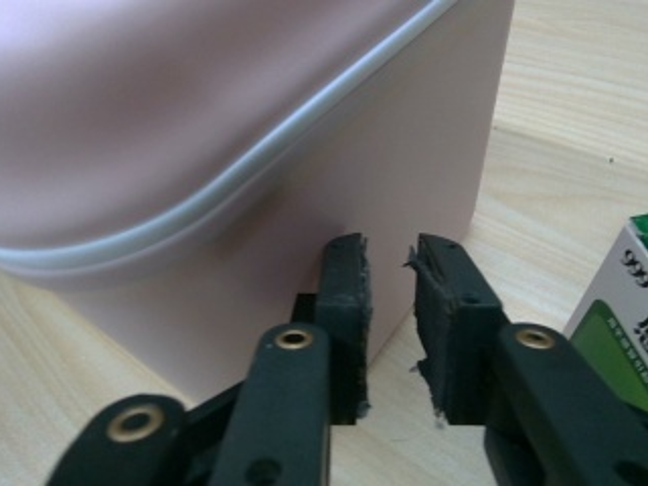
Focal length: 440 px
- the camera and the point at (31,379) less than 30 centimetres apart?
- yes
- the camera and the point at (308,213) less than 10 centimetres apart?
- yes
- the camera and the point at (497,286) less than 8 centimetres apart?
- no
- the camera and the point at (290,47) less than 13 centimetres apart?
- yes
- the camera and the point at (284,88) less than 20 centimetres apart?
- yes
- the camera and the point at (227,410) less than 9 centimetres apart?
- yes
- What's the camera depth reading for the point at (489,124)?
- ~16.2 centimetres
